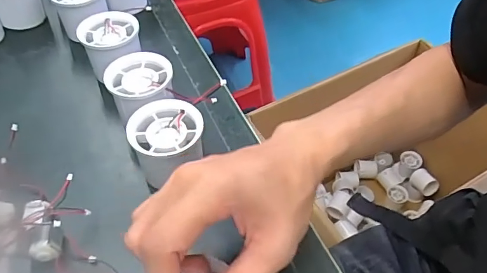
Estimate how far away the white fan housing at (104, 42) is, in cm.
42.0
